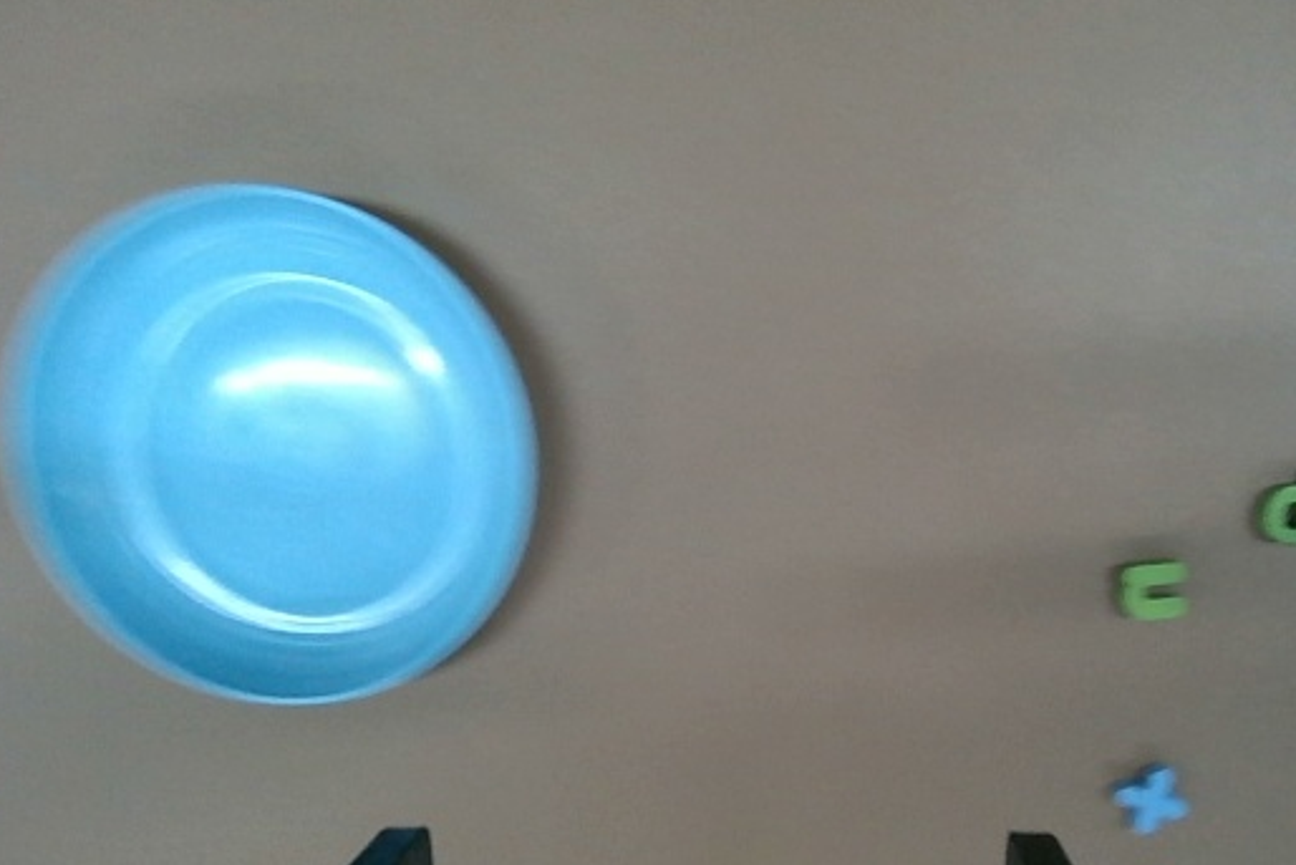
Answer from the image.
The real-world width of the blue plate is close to 20 centimetres.
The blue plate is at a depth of 39 centimetres.
